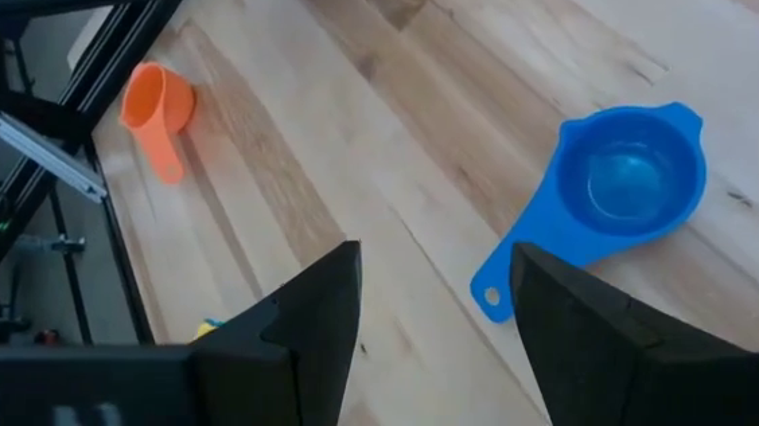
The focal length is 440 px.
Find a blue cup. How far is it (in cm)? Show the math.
Location: (617, 196)
Opposite edges: (556, 150), (611, 253)
Size in pixels = sqrt((611 - 556)**2 + (253 - 150)**2) = 117 px
Real size ~ 5.7 cm
Distance from the camera = focal length * real size / size in pixels = 440 * 5.7 / 117 = 21.4 cm
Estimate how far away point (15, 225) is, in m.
0.606
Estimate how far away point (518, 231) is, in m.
0.228
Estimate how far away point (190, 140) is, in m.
0.448
